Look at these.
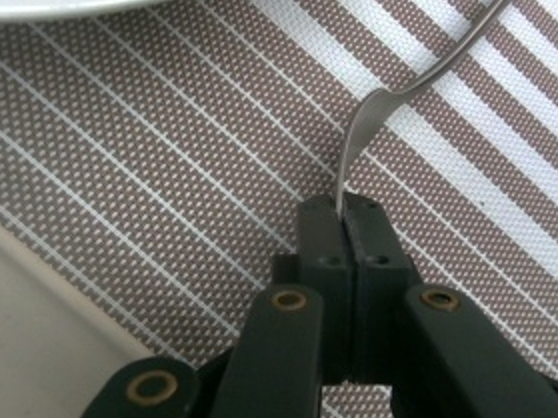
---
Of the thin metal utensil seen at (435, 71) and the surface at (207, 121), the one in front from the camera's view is the surface at (207, 121).
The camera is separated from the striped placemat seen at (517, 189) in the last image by 14.0 centimeters.
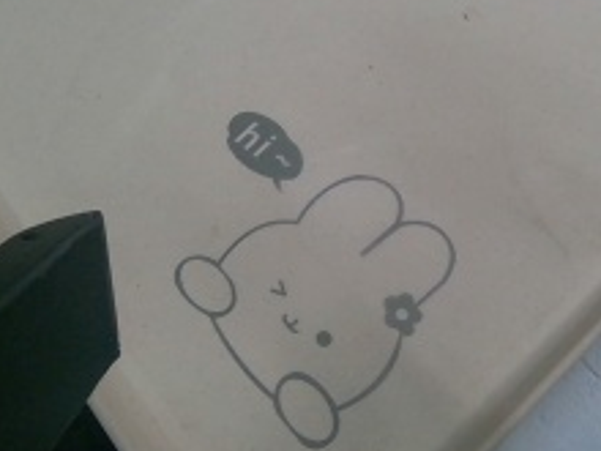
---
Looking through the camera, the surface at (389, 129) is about 20.0 centimeters away.
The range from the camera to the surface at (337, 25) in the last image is 22.1 centimeters.
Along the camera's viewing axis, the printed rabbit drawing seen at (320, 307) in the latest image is 17.6 centimeters out.
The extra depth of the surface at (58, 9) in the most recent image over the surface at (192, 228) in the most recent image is 4.5 centimeters.
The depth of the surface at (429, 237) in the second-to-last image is 12.7 centimeters.
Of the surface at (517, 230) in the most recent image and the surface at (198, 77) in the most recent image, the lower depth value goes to the surface at (517, 230) in the most recent image.
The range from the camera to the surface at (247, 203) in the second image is 19.2 centimeters.
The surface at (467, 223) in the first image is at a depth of 13.2 centimeters.
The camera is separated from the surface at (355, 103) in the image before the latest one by 13.1 centimeters.
